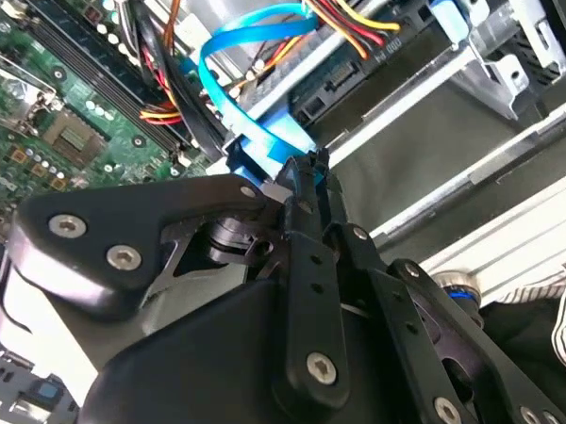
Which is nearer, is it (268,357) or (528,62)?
(268,357)

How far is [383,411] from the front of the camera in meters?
0.07

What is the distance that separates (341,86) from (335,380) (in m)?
0.12

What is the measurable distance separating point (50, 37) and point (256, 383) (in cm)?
29.3

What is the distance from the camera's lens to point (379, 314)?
3.42 inches

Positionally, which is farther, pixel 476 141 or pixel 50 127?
pixel 50 127

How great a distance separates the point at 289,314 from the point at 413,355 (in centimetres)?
2.7

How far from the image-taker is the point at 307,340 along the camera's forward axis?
67 mm

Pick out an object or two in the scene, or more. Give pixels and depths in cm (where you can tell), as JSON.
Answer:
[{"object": "light-blue cable", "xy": [220, 97]}, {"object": "disk", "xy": [362, 71], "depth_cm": 14.4}]

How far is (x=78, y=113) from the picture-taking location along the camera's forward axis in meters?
0.30

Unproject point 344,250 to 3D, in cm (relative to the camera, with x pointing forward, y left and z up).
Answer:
(11.7, -1.9, -1.2)

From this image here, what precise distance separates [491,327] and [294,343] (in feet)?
2.48

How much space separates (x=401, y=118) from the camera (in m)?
0.28

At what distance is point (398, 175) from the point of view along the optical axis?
238 mm

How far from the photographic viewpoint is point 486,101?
183 millimetres

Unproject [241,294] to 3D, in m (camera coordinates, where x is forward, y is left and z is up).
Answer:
(0.080, 0.009, -0.018)

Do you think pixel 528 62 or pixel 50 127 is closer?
pixel 528 62

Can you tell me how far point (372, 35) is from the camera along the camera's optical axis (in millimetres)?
140
